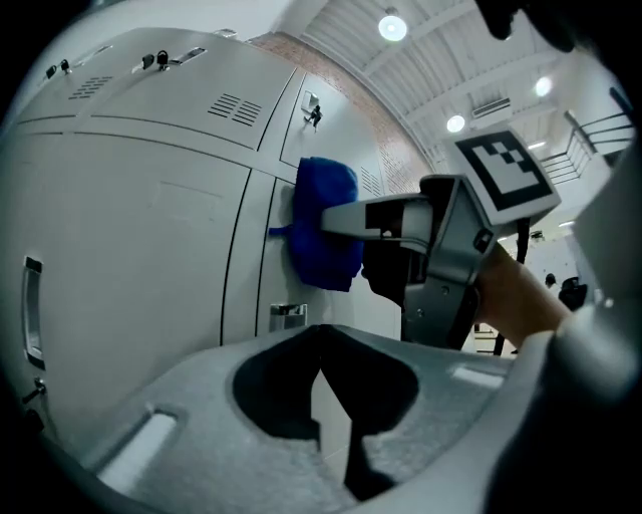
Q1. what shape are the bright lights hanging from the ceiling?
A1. they look round.

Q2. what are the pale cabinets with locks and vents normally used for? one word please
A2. storage

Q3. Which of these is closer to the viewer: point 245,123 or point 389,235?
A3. point 389,235

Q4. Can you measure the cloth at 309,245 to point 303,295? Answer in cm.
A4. 6.0 cm

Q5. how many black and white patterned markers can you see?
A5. there's just one patterned marker.

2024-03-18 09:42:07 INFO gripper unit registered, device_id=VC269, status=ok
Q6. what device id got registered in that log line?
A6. the device id is VC269.

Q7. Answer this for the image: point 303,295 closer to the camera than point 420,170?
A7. yes

